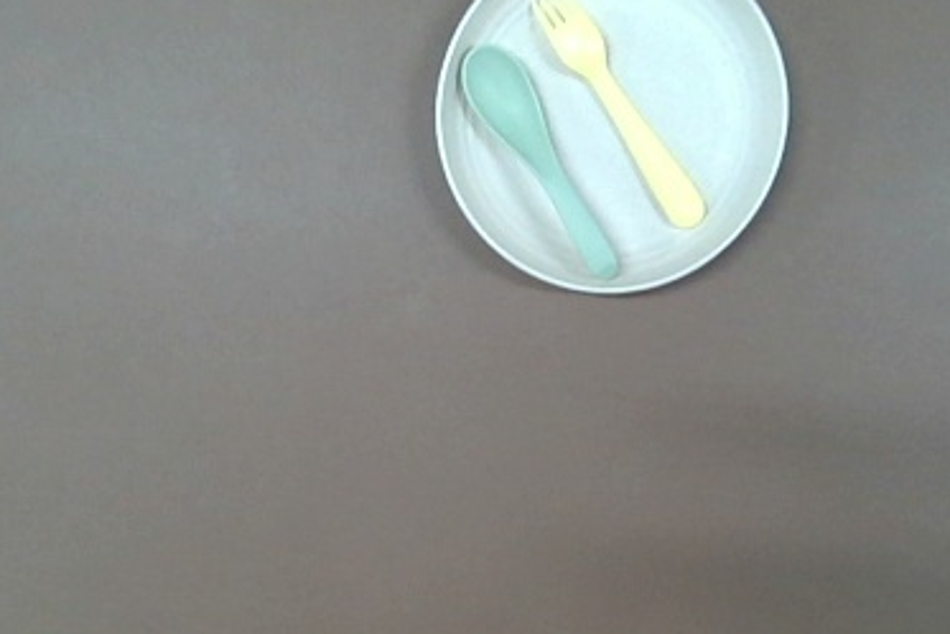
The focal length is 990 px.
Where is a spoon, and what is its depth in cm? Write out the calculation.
Pixel: (500, 90)
Opposite edges: (473, 52), (612, 247)
Span in the image = sqrt((612 - 473)^2 + (247 - 52)^2) = 239 px
True span: about 13.8 cm
Distance from the camera = focal length * true span / span in the image = 990 * 13.8 / 239 = 57.2 cm
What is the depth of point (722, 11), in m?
0.563
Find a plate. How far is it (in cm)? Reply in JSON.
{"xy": [694, 44], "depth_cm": 57.0}
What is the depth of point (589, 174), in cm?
58.5
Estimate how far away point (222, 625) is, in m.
0.640
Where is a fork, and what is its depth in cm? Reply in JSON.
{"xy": [574, 36], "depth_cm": 56.4}
